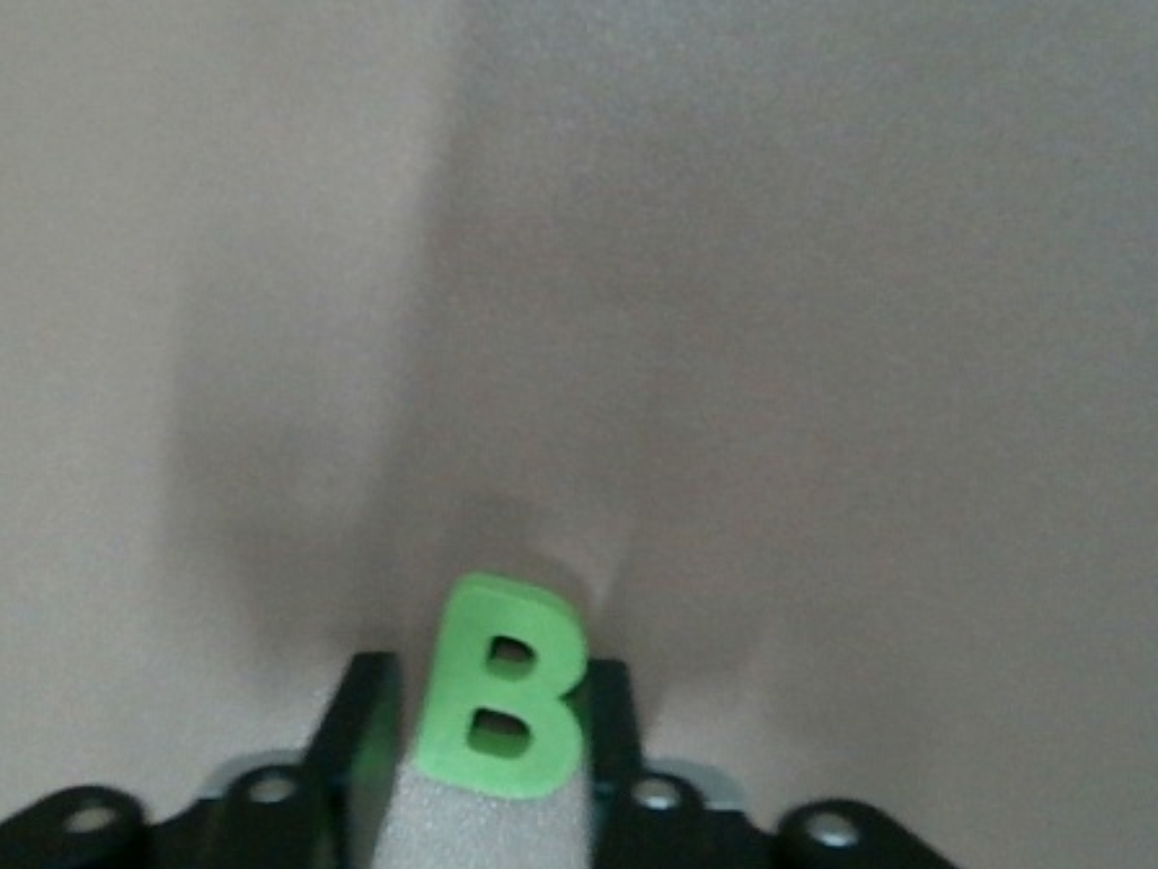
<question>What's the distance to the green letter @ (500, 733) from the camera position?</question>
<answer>6.1 in</answer>
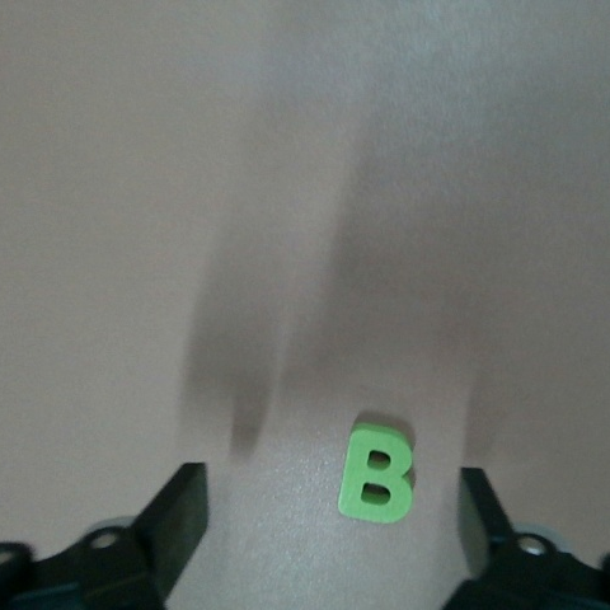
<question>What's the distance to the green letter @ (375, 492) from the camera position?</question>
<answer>6.9 in</answer>
